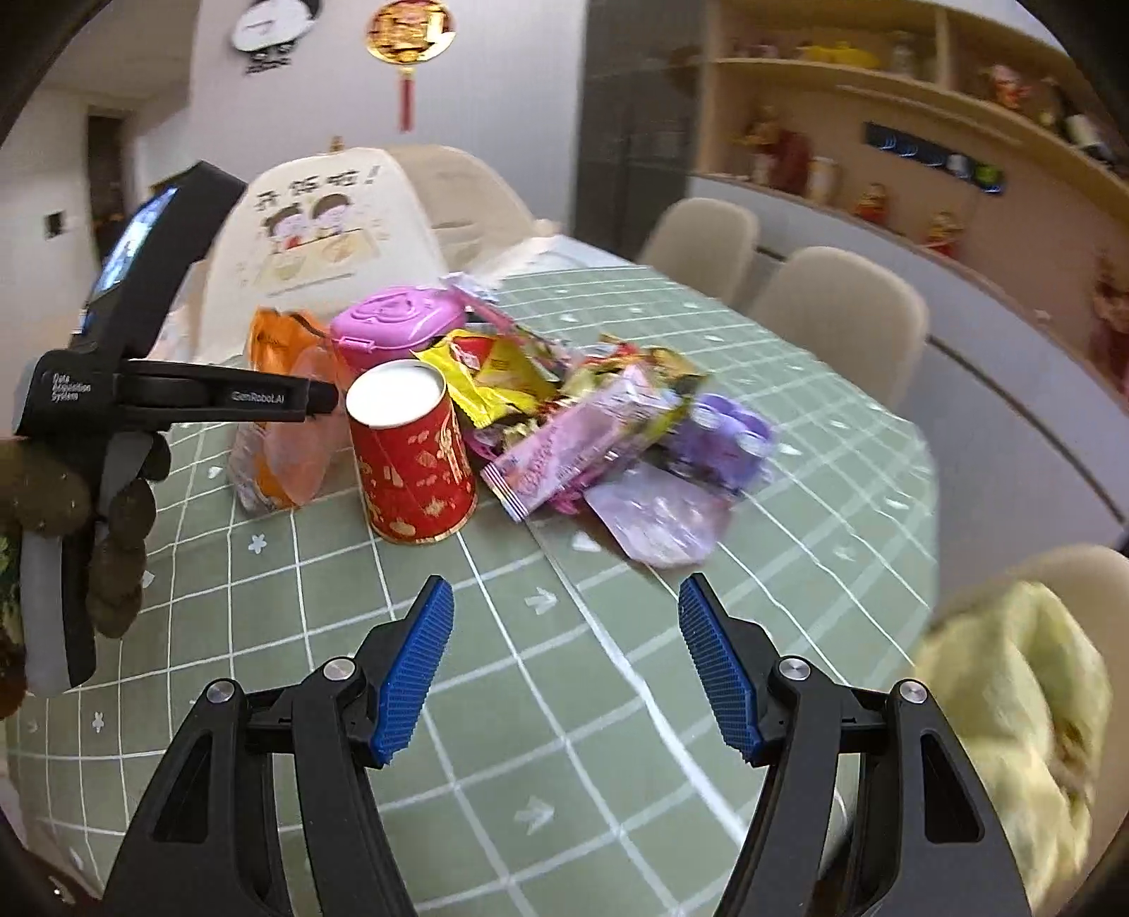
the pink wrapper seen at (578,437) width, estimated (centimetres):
3
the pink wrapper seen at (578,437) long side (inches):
4
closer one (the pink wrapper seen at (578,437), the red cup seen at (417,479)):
red cup
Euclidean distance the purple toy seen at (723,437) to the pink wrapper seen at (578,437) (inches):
4
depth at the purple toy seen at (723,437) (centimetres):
26
